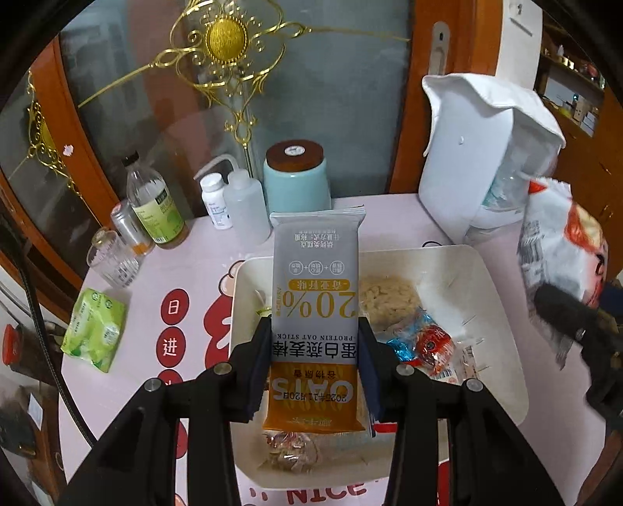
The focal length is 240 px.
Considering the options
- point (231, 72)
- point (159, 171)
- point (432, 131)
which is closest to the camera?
point (231, 72)

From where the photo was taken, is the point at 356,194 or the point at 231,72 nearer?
the point at 231,72

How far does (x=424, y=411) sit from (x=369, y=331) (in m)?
0.05

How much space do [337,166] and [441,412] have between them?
473 mm

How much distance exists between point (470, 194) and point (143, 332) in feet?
1.83

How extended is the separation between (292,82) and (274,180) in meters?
0.18

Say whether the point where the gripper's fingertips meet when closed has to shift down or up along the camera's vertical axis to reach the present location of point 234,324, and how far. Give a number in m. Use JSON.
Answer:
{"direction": "down", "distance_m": 0.026}

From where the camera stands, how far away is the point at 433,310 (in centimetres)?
31.8

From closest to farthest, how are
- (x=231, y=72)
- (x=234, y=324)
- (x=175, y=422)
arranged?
1. (x=175, y=422)
2. (x=234, y=324)
3. (x=231, y=72)

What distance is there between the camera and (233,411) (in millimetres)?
66

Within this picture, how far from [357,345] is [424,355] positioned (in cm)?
16.6

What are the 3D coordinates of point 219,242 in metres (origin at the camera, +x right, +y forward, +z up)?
(-0.162, 0.412, 0.039)

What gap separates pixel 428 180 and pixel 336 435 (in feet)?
1.40

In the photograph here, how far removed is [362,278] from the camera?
1.014 feet

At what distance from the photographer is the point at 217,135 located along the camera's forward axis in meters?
0.36

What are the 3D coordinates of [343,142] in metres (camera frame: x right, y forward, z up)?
(0.064, 0.419, 0.234)

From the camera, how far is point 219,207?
0.38 m

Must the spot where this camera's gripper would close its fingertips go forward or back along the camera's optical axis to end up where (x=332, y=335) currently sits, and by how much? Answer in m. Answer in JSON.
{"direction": "back", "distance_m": 0.022}

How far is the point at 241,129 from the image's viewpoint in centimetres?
35.9

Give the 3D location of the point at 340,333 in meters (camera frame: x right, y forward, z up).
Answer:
(0.014, 0.108, -0.032)

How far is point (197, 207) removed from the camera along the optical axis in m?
0.47

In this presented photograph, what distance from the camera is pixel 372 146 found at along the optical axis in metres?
0.43

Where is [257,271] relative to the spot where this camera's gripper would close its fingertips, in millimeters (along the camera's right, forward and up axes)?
(-63, 158, 25)

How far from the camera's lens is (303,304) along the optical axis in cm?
11.4

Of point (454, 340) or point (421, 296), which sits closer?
point (454, 340)

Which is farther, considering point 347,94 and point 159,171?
point 159,171

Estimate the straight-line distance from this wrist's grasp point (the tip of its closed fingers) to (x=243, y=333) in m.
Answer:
0.14
